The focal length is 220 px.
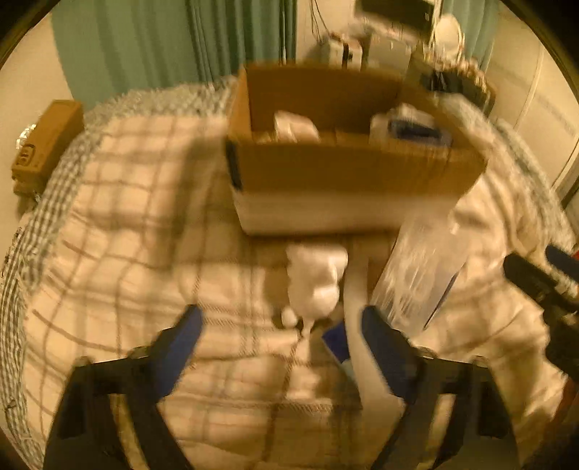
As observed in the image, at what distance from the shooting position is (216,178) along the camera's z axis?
0.769ft

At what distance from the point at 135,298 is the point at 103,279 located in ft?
0.158

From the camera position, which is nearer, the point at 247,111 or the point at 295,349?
the point at 295,349

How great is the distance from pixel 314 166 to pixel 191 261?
0.139 metres

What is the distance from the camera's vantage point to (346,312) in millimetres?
168

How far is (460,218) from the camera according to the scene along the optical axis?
0.207m

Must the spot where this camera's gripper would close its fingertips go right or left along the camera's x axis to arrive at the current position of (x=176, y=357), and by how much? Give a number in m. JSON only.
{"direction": "left", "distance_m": 0.039}

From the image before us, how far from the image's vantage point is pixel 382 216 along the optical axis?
170mm

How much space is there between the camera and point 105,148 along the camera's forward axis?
0.775 ft

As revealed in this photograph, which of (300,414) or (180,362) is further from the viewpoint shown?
(300,414)

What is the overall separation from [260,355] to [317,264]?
81 mm

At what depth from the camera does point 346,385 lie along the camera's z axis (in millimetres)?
134

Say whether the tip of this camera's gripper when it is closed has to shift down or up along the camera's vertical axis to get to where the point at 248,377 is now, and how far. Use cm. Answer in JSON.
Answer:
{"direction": "down", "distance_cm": 5.8}

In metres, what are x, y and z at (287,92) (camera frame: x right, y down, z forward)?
(0.008, -0.195, 0.230)

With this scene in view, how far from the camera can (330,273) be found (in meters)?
0.158

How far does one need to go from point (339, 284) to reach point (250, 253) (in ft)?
0.273

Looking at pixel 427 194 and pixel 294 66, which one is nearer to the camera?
pixel 427 194

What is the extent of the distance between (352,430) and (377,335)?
0.261ft

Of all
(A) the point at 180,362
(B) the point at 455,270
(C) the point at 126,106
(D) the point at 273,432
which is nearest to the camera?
(A) the point at 180,362

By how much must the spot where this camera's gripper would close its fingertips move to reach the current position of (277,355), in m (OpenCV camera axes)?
(-0.003, 0.047, 0.025)

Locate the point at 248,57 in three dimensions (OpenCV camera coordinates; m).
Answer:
(-0.304, -1.775, 1.492)

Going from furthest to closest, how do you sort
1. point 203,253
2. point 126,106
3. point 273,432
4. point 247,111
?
point 126,106, point 247,111, point 203,253, point 273,432

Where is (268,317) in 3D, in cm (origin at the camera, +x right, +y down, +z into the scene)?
(-1.0, 5.7, 17.5)

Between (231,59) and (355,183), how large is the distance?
224.4cm

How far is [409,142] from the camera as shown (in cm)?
15.0

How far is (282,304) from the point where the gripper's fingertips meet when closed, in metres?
0.053

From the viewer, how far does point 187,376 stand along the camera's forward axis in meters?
0.142
